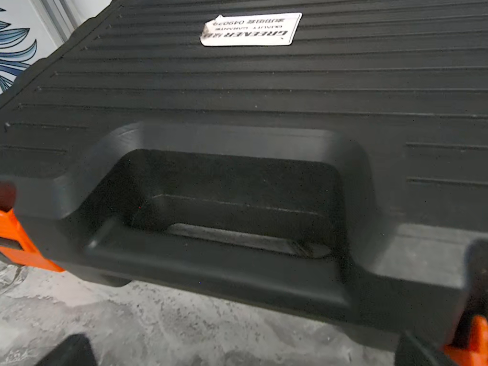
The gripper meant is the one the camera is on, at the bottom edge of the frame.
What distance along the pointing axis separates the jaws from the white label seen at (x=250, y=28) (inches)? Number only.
6.4
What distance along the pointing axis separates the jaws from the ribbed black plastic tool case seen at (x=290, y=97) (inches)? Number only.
3.5
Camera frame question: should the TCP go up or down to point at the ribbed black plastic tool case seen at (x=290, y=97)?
up
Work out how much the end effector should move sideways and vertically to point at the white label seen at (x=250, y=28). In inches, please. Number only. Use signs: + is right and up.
(0.1, 2.8)
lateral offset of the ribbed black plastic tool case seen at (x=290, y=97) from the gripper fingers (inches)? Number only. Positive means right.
0.9
